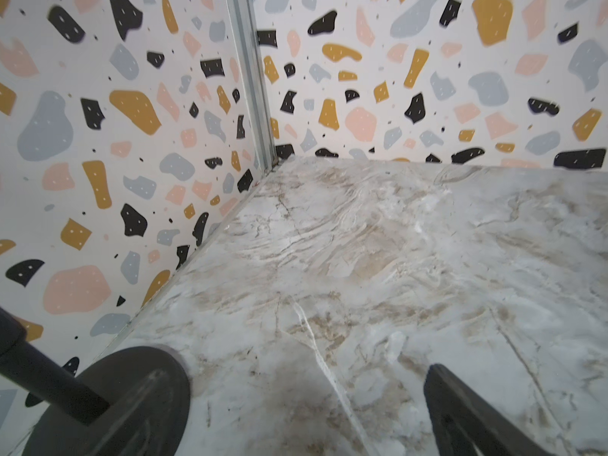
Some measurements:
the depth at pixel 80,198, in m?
0.261 m or so.
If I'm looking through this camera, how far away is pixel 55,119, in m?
0.236 m.
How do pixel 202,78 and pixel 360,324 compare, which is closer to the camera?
It's pixel 360,324.
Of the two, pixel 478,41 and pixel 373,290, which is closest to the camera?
Pixel 373,290 is nearer.
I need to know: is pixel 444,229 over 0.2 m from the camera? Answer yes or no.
yes
